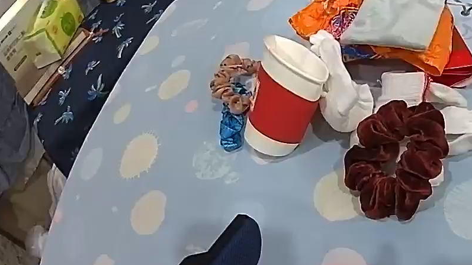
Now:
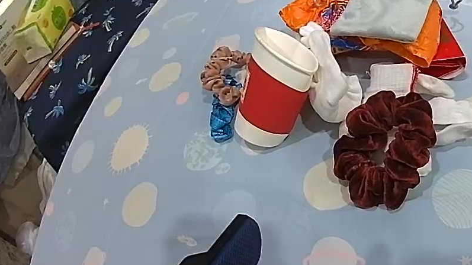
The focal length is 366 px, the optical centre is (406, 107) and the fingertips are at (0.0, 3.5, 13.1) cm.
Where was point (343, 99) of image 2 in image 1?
[354, 109]
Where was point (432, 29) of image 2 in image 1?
[444, 36]
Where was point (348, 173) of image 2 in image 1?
[359, 183]
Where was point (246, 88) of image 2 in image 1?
[256, 97]
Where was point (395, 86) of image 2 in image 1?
[407, 95]
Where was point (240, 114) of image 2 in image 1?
[250, 123]
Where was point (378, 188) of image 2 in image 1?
[389, 199]
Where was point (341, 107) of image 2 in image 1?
[352, 116]
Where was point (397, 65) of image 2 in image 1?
[408, 74]
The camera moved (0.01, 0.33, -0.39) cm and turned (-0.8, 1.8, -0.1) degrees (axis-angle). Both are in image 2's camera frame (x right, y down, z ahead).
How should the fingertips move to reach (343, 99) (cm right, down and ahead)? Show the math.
In image 1: (354, 109)
Lens distortion: small
Corrected for the turn = (354, 109) rotated by (0.8, -1.8, 0.1) degrees = (342, 104)
Disparity in y = 104 - 99 = 5 px, too small to triangulate
Depth by eye ≈ 27.2 cm
Right of the camera = (x - centre x) × depth / focal length = (343 - 406) × 27.2 / 366 = -4.7 cm
Down from the camera = (y - centre y) × depth / focal length = (99 - 107) × 27.2 / 366 = -0.6 cm
Offset = (right, down, depth) - fingertips = (-4.7, -0.6, 27.2) - (0.0, 3.5, 13.1) = (-4.7, -4.1, 14.1) cm
Between the fingers? no
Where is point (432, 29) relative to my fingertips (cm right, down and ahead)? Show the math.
In image 1: (444, 36)
Lens distortion: small
Corrected for the turn = (444, 36) rotated by (0.8, -1.8, 0.1) degrees = (433, 31)
Disparity in y = 31 - 29 = 2 px, too small to triangulate
Depth by eye ≈ 31.2 cm
Right of the camera ≈ 2.3 cm
Down from the camera ≈ -6.8 cm
Offset = (right, down, depth) - fingertips = (2.3, -6.8, 31.2) - (0.0, 3.5, 13.1) = (2.3, -10.3, 18.1) cm
Between the fingers? no
